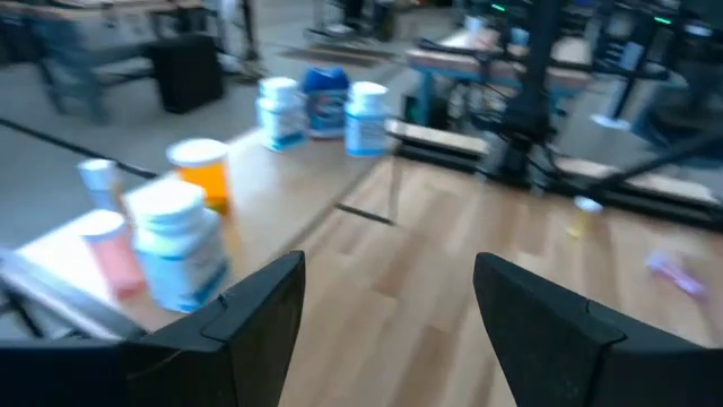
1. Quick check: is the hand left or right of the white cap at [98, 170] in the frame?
Right
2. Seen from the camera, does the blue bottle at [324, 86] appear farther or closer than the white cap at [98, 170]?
Farther
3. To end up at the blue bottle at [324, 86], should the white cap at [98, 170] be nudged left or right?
Right
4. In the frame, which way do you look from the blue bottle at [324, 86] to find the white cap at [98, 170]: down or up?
Down
